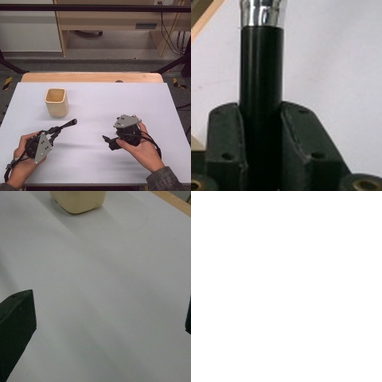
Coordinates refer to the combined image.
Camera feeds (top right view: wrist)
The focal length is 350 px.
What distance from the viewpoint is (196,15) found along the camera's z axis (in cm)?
165.4

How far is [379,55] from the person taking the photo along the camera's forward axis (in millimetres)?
243

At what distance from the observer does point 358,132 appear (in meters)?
0.21

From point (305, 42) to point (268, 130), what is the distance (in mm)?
217

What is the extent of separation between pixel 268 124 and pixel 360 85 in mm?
151

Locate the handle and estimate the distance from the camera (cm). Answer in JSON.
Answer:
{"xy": [260, 71], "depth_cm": 9.2}

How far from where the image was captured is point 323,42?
0.944ft

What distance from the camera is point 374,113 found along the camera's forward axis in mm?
213

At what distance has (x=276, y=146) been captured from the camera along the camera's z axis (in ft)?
0.31

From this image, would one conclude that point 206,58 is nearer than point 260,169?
No

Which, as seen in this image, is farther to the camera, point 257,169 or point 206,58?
point 206,58

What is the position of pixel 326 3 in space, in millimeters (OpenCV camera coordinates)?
(33, -81, 323)

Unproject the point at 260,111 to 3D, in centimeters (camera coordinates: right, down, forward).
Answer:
(-0.7, 0.4, 9.1)

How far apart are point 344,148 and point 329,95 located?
47 mm

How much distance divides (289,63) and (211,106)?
0.09 metres

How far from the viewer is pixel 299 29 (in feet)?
1.05

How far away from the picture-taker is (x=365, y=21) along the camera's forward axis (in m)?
0.28
